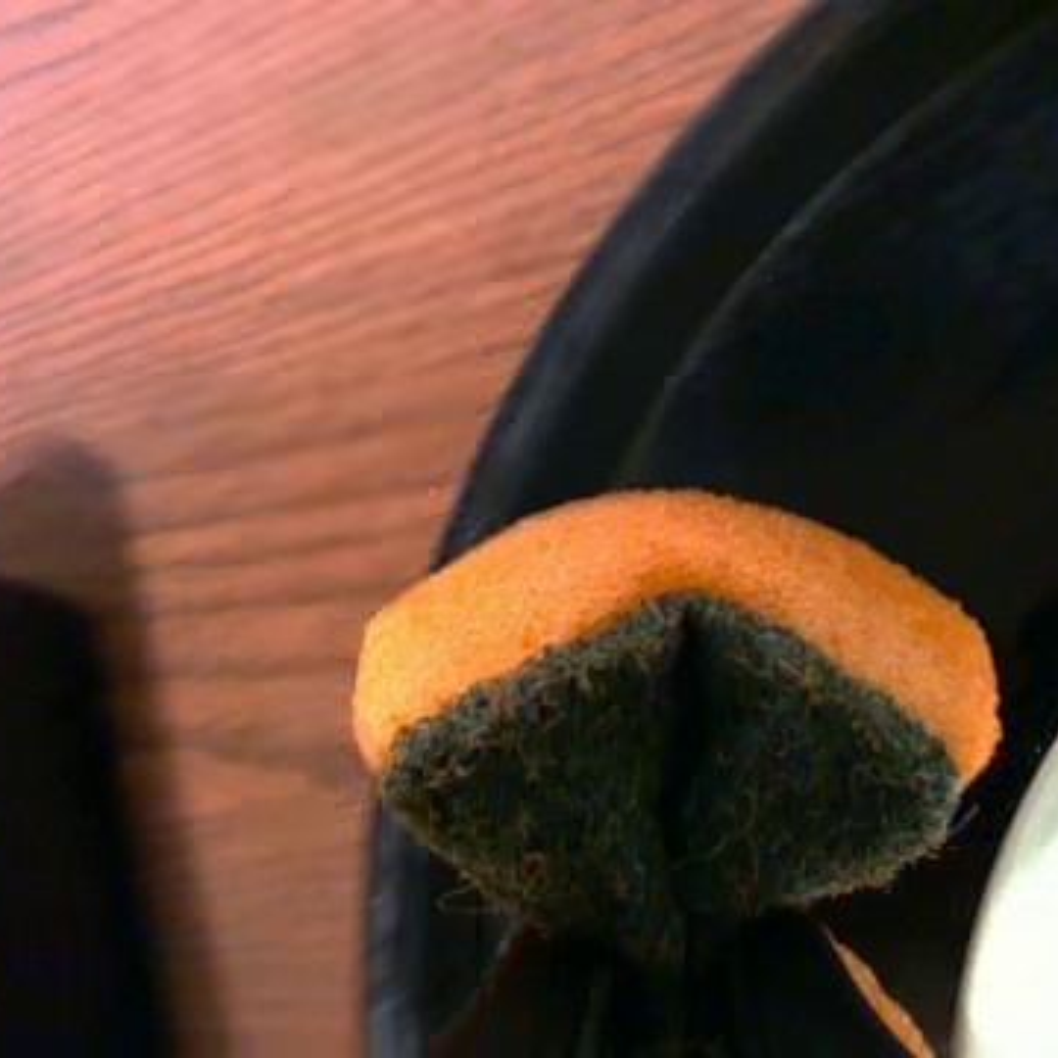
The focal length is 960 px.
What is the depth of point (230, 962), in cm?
19.1
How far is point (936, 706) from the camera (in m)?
0.074
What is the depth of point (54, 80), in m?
0.239
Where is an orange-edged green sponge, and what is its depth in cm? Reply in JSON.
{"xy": [674, 706], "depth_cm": 7.2}
